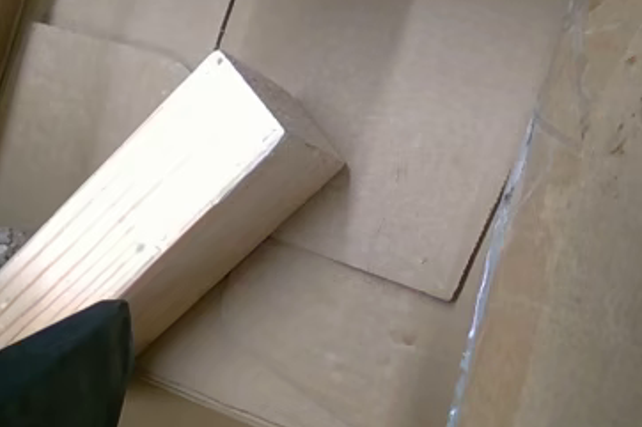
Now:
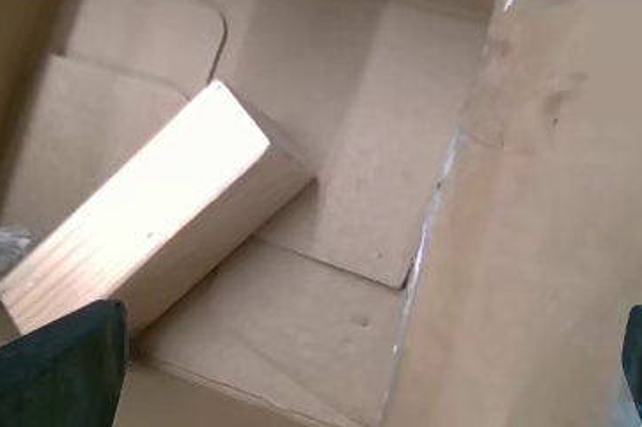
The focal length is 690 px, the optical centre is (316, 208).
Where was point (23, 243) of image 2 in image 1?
[0, 251]
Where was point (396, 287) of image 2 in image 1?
[446, 299]
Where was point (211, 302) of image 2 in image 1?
[225, 313]
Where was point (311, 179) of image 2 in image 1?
[340, 169]
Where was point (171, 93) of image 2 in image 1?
[172, 64]
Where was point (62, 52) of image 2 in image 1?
[46, 18]
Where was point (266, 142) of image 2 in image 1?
[280, 130]
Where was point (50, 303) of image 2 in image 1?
[26, 329]
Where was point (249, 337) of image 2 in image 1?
[269, 356]
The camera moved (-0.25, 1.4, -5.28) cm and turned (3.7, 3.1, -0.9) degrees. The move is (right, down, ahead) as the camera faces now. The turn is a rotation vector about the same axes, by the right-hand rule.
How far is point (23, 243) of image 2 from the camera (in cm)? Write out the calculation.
Same point in image 1: (0, 251)
Lens distortion: small
Without the rotation = (0, 251) rotated by (-3.7, -3.1, 0.9) degrees = (-49, 292)
Parallax in x = -49 − 23 = -72 px
Pixels from centre = -49 − 316 = -365 px
Depth = (focal length × move right − pixels from centre × move ahead) / parallax = (690 × (-0.25) − (-365) × (-5.28)) / (-72) = (-172.5 − 1927.2) / (-72) = -2099.7 / (-72) = 29.2 cm
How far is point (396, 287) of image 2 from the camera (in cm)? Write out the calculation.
Same point in image 1: (446, 299)
Lens distortion: small
Without the rotation = (446, 299) rotated by (-3.7, -3.1, 0.9) degrees = (407, 346)
Parallax in y = 346 − 287 = 59 px
Pixels from centre = 346 − 208 = 138 px
Depth = (focal length × move down − pixels from centre × move ahead) / parallax = (690 × 1.4 − 138 × (-5.28)) / 59 = (966 − (-728.64)) / 59 = 1694.64 / 59 = 28.7 cm
